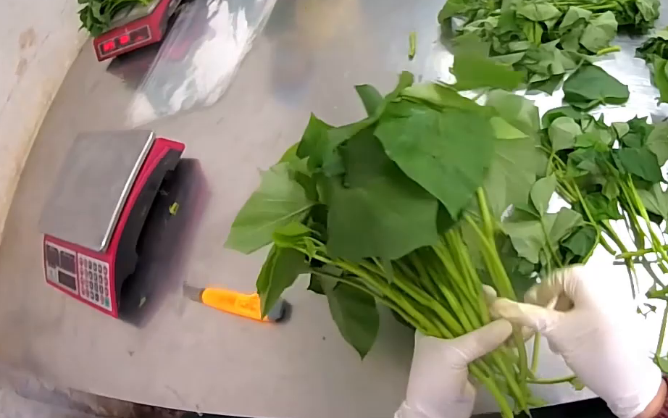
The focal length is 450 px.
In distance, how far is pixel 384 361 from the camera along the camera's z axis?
0.536 metres

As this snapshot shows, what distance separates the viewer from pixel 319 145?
395 millimetres

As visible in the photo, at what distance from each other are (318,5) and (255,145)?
1.003m

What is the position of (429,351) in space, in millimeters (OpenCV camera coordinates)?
(75, 120, 355)

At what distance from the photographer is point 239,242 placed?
38.0 centimetres

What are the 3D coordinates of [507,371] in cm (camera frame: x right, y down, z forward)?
(13.9, 14.0, 33.9)

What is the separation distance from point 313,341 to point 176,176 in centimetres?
43.1

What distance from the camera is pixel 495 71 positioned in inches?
11.62

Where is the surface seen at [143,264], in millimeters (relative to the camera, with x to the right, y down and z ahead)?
(-353, 95, 750)

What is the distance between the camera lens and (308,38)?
5.194ft

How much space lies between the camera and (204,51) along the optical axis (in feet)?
3.394

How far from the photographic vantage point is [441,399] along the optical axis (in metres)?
0.329

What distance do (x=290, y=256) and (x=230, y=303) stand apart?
0.293 m

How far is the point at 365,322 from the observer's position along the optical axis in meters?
0.412

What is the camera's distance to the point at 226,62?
0.926 metres
